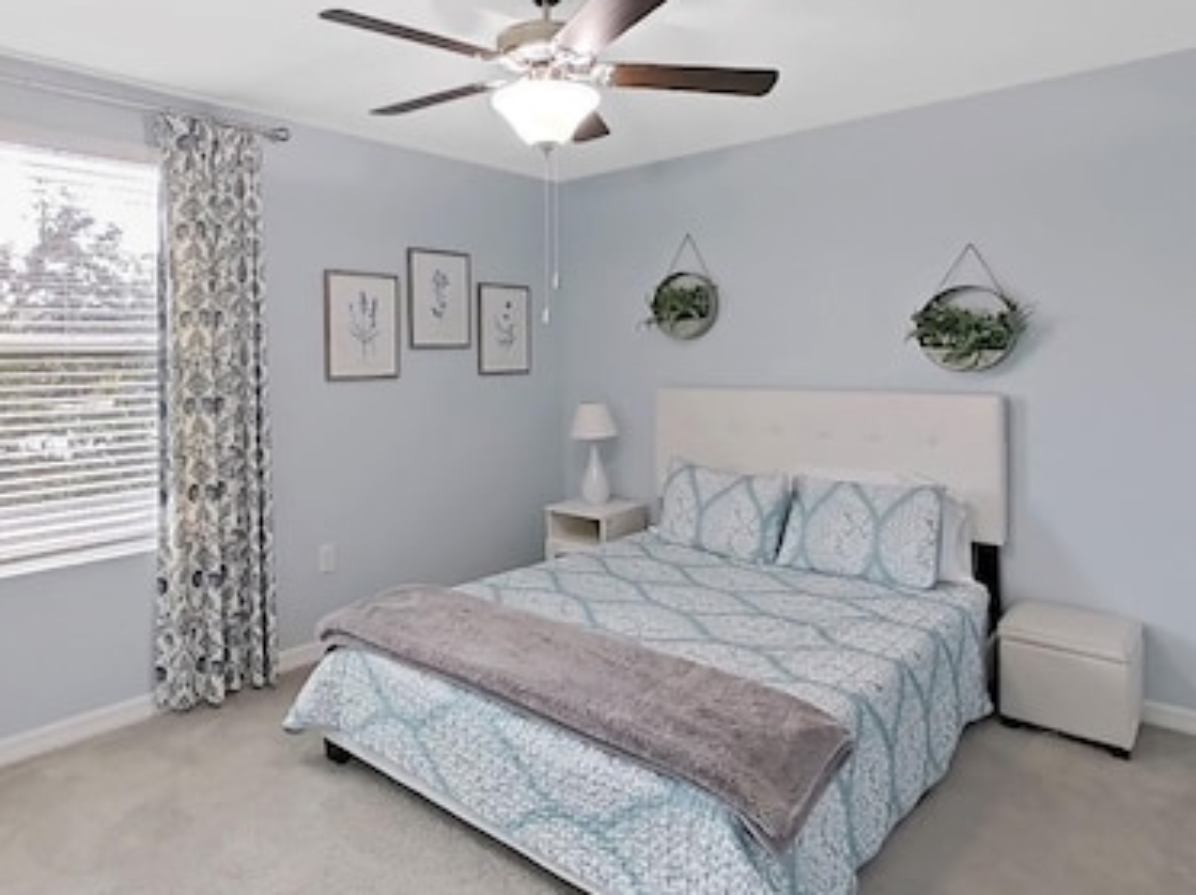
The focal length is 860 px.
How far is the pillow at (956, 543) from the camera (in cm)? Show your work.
Endpoints: (957, 497), (956, 584)
Real size ≈ 35.0 cm
Size in the image = √((957 - 956)² + (584 - 497)²) = 87 px
Depth = focal length · real size / size in the image = 860 · 35.0 / 87 = 346.0 cm
